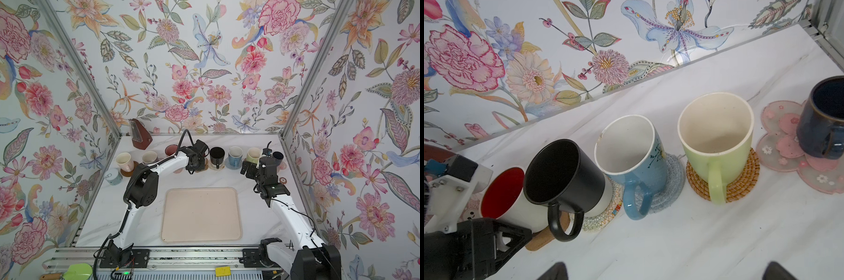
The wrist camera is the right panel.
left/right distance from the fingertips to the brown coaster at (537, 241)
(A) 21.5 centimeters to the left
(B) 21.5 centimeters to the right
(A) 21.5 centimeters to the left
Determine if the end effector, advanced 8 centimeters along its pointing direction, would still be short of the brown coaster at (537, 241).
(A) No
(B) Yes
(B) Yes
